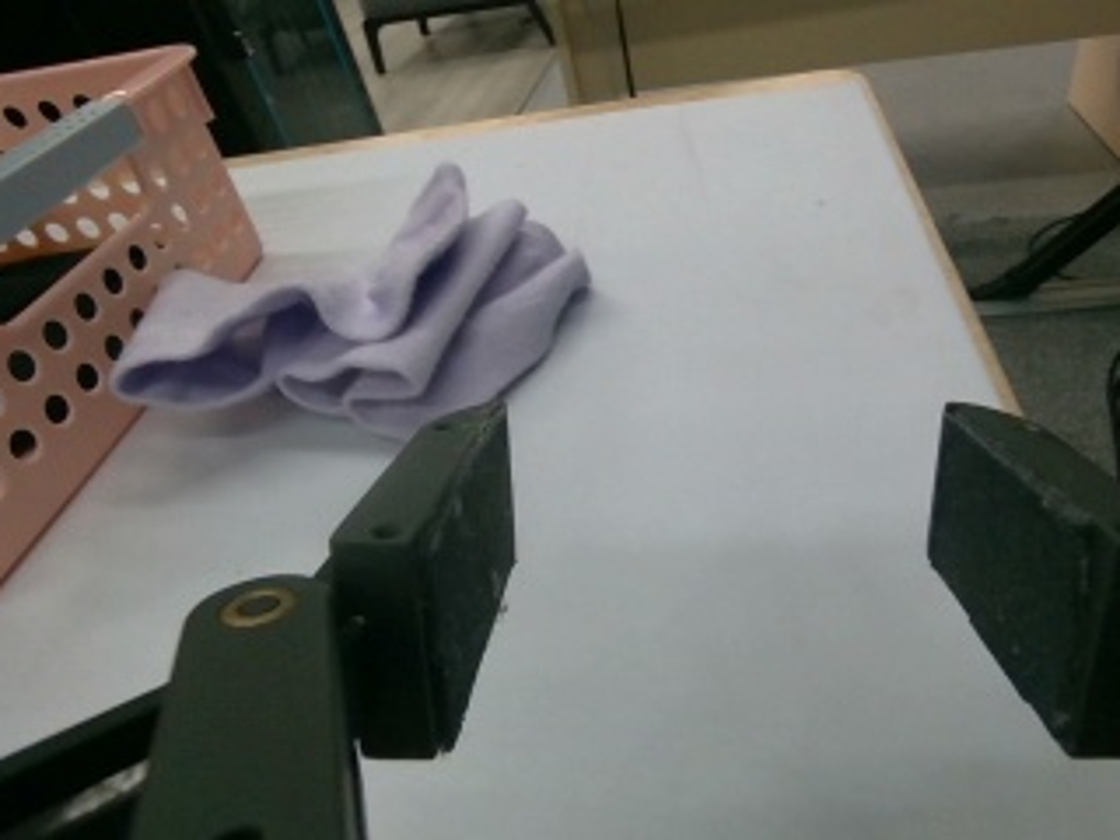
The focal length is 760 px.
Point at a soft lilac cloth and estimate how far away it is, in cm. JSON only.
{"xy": [393, 341], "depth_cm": 20.5}
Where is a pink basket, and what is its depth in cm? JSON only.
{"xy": [75, 141], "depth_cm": 21.4}
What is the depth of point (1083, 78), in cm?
181.8
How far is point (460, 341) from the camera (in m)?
0.221
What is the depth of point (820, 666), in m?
0.148
